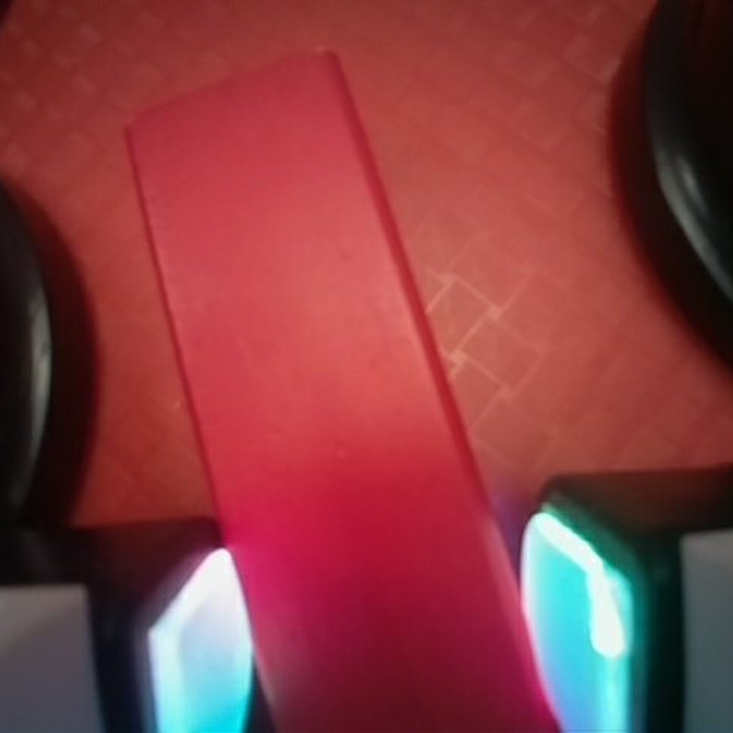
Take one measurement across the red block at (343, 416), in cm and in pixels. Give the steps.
Real size: about 2.8 cm
Edge pixels: (204, 454), (447, 388)
Size in the image = sqrt((447 - 204)^2 + (454 - 388)^2) = 252 px
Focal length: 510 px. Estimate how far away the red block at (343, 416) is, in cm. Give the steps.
Distance from the camera = focal length * real size / size in the image = 510 * 2.8 / 252 = 5.7 cm
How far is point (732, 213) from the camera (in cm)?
6.1
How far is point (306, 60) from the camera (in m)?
0.060
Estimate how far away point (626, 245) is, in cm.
7.0
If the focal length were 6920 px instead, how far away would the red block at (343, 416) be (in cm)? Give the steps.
Distance from the camera = focal length * real size / size in the image = 6920 * 2.8 / 252 = 76.9 cm
